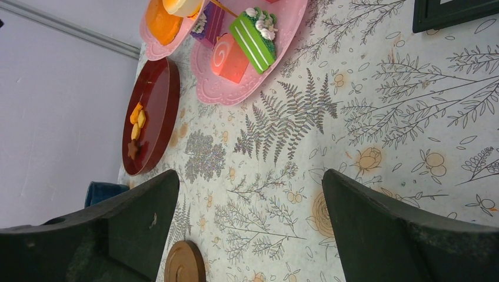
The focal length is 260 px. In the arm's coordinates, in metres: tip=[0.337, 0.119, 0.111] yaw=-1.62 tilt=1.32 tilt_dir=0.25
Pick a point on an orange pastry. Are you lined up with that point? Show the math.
Orange pastry: pixel (163, 23)
Where the gripper would land if it went straight down: (346, 190)
Error right in the image: about -0.137 m
Error up in the image: about 0.200 m
Image right, in the arm's axes = (cos(yaw), sin(yaw)) = (cos(-1.62), sin(-1.62)) = (-0.049, -0.999)
Image up, in the arm's axes = (-sin(yaw), cos(yaw)) = (0.999, -0.049)
Move = error right * image right + error up * image up = -0.137 * (-0.049, -0.999) + 0.200 * (0.999, -0.049) = (0.207, 0.127) m
Target = tip + move = (0.337, 0.119) + (0.207, 0.127) = (0.544, 0.246) m
Length of the move = sqrt(0.207^2 + 0.127^2) = 0.243 m
Lined up (within 0.02 m)? 0.243 >= 0.02, so no
